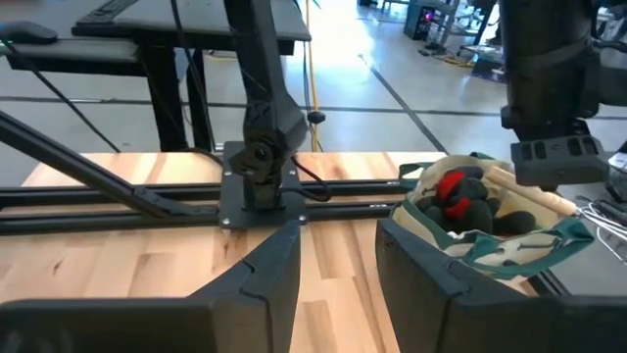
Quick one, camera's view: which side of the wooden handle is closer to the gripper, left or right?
Left.
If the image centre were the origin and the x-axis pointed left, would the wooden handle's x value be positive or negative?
Negative.
